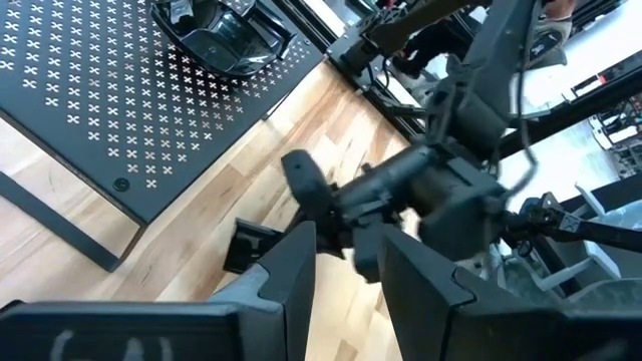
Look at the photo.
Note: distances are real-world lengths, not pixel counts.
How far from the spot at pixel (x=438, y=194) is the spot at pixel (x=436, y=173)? Roughly 26 mm.
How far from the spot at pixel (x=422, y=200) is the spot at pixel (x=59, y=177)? Roughly 357 mm.
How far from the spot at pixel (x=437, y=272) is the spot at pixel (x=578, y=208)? Roughly 2535 mm.
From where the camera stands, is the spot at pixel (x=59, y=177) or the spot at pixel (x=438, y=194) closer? The nearer one is the spot at pixel (x=438, y=194).
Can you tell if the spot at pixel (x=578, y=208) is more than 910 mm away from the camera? yep
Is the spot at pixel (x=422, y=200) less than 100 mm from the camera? nope
